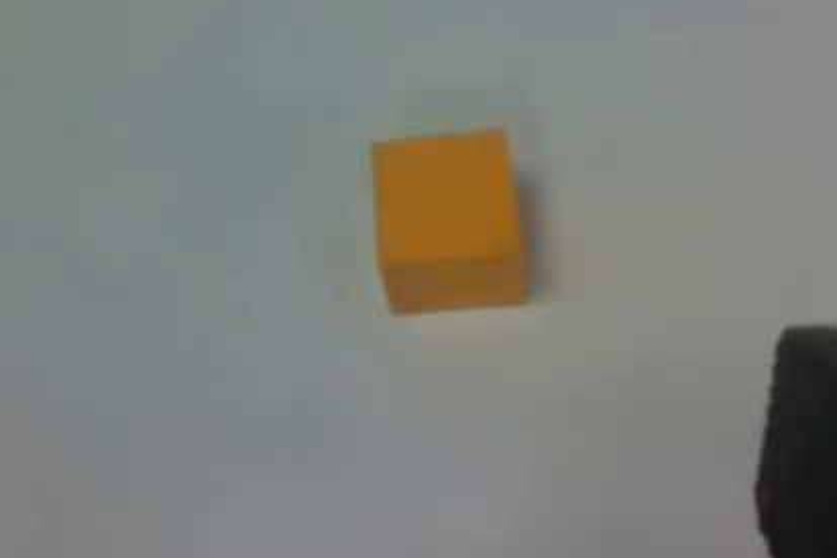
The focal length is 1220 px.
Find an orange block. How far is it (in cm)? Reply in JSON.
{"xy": [451, 251], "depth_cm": 34.2}
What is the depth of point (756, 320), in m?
0.345
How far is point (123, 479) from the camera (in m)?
0.360
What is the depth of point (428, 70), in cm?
41.6
